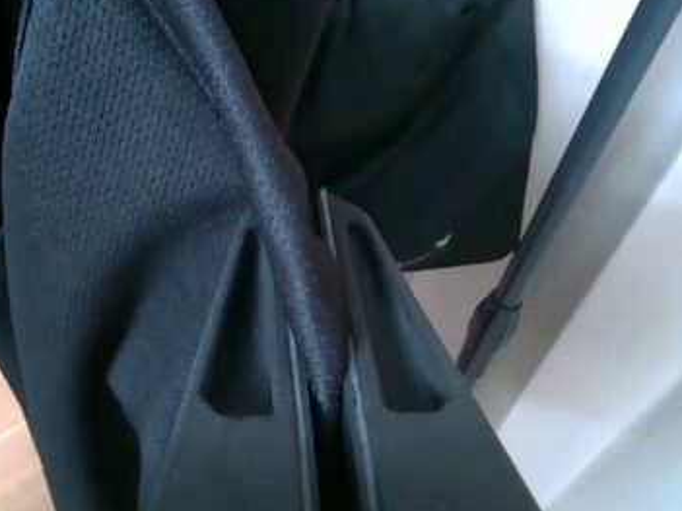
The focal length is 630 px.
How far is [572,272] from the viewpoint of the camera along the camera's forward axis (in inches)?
27.31

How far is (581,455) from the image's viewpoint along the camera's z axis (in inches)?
35.15

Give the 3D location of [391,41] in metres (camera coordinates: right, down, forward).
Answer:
(0.041, -0.183, 0.546)

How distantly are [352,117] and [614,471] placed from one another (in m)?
0.572

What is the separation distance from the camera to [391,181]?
657mm

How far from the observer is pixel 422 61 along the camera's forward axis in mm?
565

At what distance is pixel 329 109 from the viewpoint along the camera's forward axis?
1.929 ft

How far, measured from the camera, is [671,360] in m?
0.698

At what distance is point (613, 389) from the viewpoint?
77.6 centimetres

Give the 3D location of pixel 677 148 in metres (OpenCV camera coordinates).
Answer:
(0.269, -0.087, 0.545)

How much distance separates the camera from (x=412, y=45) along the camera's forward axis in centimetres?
55.2

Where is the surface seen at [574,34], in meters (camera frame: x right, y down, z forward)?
(0.195, -0.188, 0.559)

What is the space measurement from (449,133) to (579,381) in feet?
1.200

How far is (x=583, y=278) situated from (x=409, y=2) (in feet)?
1.133

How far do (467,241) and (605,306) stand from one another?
0.155m

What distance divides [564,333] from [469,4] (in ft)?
1.301

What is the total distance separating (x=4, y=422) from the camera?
117.2 cm
